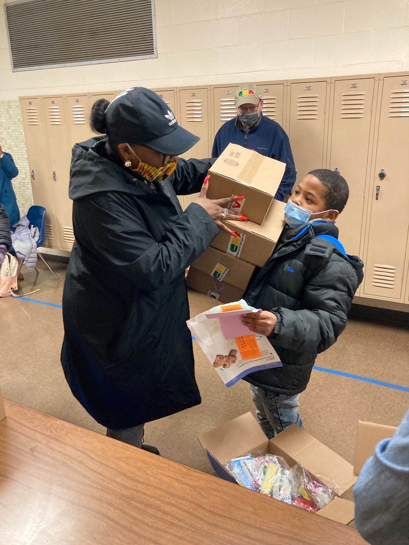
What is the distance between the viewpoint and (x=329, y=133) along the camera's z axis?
341 cm

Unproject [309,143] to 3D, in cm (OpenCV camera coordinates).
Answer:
(94, -115, 350)

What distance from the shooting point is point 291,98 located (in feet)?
11.4

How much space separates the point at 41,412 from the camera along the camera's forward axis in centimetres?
109

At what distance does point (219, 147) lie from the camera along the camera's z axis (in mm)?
3574

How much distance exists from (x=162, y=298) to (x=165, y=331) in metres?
0.14

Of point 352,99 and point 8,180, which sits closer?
point 352,99

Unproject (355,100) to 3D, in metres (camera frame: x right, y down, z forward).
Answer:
(1.25, -1.43, 3.25)

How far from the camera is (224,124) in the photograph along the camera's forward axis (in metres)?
3.55

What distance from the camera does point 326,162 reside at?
3.49 m

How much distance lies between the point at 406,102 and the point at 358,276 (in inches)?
95.6

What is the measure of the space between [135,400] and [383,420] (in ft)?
5.19

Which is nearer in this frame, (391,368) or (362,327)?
(391,368)

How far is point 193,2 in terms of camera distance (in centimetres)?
387

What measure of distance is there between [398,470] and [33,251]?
452cm

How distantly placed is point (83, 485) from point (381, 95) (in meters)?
3.42

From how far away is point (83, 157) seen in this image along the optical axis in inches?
50.1

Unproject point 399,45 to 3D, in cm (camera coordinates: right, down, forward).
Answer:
(160, -186, 321)

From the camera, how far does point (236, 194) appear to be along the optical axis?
1.38 meters

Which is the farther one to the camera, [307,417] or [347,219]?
[347,219]

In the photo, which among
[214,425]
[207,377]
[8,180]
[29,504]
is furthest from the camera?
[8,180]

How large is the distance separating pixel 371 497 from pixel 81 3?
5401 mm

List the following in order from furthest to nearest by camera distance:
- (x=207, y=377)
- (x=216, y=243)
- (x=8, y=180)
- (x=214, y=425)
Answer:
(x=8, y=180) → (x=207, y=377) → (x=214, y=425) → (x=216, y=243)
